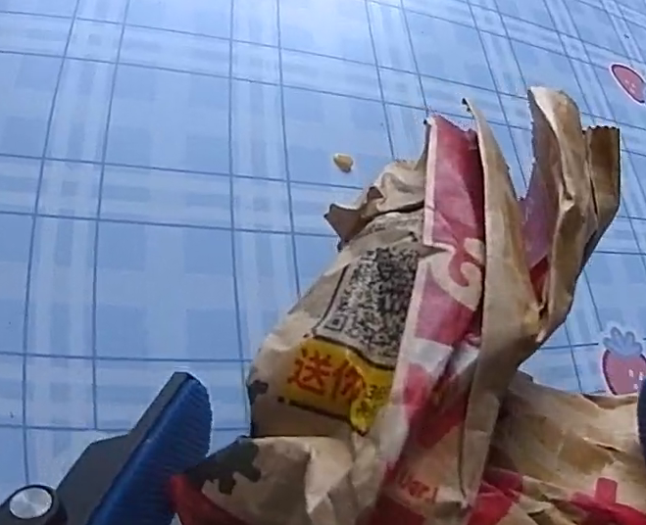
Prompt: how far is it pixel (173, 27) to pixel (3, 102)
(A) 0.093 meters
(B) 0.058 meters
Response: B

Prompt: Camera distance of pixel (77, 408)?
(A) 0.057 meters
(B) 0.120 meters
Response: B

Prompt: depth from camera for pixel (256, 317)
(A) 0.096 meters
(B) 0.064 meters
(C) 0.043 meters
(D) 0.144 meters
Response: D

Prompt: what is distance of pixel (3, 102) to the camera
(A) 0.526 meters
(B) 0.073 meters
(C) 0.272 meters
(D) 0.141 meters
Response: D

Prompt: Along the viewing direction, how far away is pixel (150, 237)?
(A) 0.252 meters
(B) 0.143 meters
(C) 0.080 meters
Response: B

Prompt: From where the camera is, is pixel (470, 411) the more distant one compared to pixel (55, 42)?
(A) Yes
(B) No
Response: B

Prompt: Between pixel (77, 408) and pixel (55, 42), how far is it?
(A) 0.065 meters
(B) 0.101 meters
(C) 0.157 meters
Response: B

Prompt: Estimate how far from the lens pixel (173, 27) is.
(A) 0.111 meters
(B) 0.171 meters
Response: B

